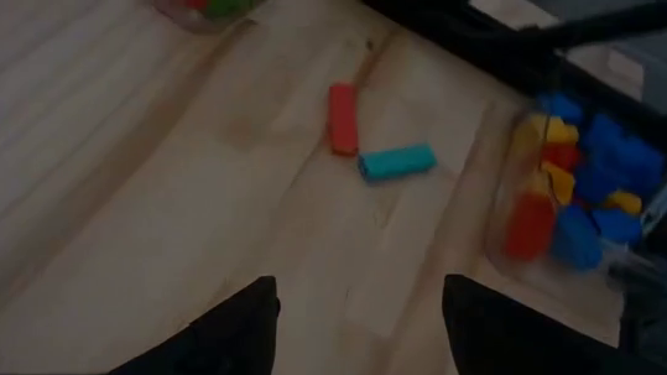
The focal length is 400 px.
To get to the yellow block at (563, 181), must the long red block at (343, 128) move right or left in the picture? Return JSON.
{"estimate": "right"}

Quick question: up or down in the image to get the gripper away from the long red block at (343, 128)? Return JSON.
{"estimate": "down"}

